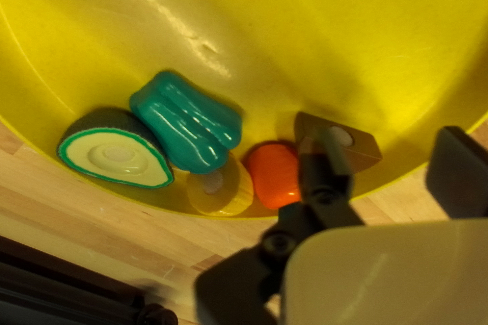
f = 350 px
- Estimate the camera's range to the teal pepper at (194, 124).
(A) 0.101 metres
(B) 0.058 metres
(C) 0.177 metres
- C
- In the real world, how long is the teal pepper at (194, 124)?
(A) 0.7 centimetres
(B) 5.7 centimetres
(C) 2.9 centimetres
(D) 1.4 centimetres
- B
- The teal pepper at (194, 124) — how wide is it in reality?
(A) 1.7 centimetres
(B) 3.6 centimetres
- B
